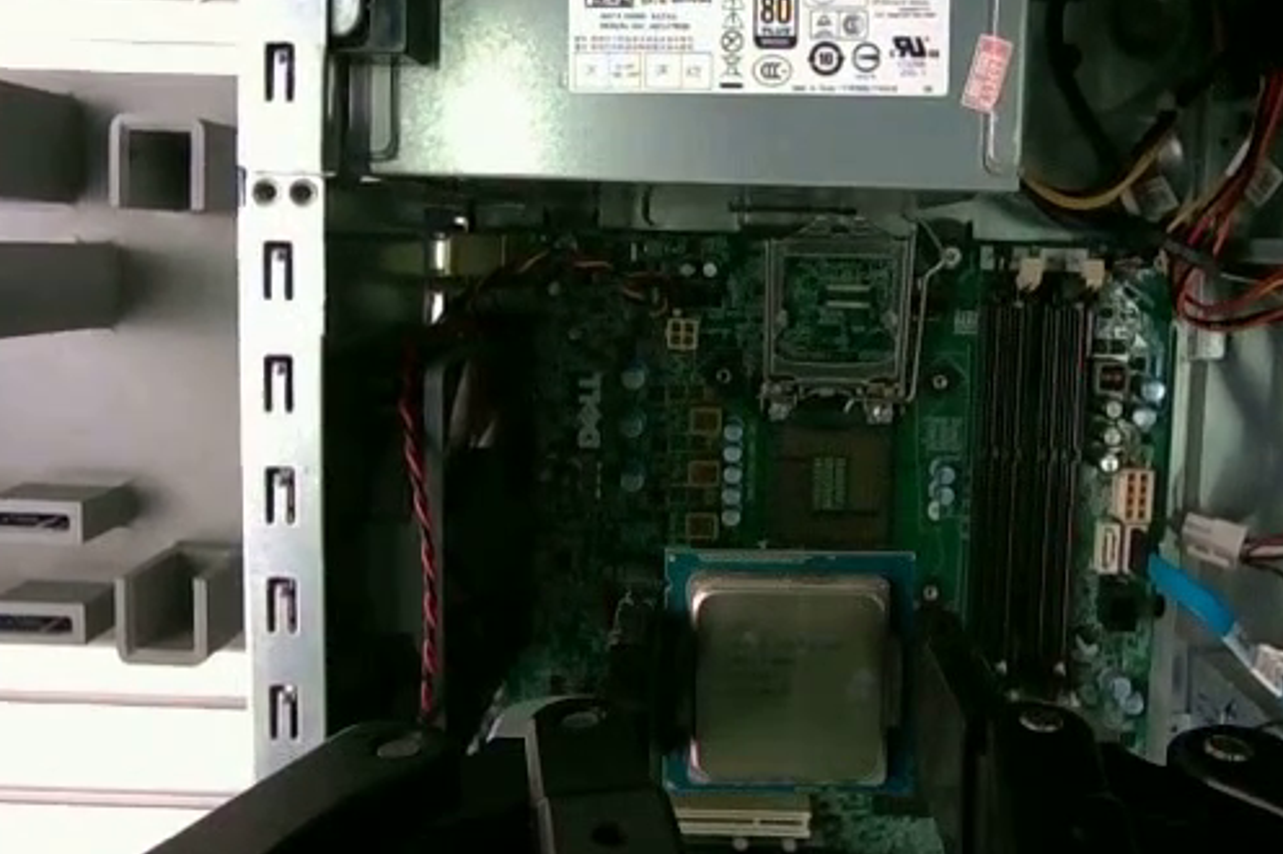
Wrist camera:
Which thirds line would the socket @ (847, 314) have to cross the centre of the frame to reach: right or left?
Left.
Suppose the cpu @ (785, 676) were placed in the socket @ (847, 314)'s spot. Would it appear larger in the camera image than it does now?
No.
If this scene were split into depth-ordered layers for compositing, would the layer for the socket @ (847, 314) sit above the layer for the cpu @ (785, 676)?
No.
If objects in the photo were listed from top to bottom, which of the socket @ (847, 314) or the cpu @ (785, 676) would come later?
The cpu.
